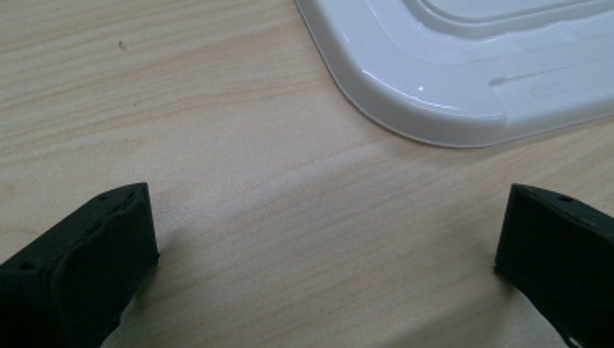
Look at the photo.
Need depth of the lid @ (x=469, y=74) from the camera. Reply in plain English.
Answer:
From where the picture was taken, the lid @ (x=469, y=74) is about 0.11 m away.
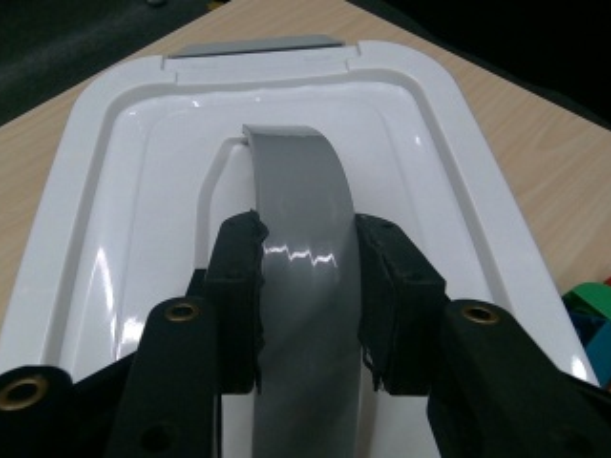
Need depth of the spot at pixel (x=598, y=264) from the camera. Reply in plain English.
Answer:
From where the picture was taken, the spot at pixel (x=598, y=264) is about 0.29 m away.
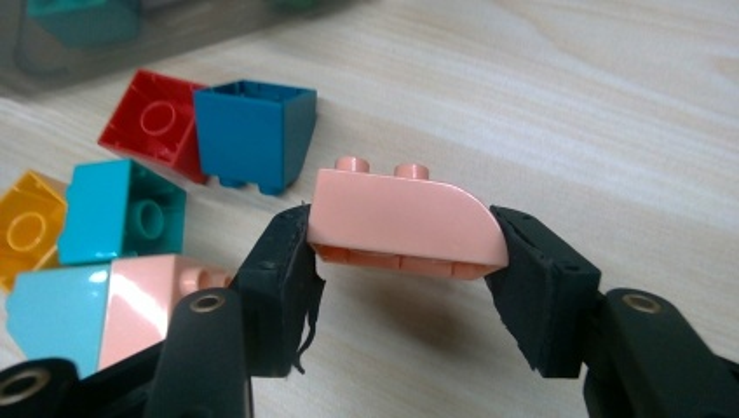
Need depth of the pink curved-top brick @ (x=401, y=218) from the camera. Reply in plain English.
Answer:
From where the picture was taken, the pink curved-top brick @ (x=401, y=218) is about 0.08 m away.
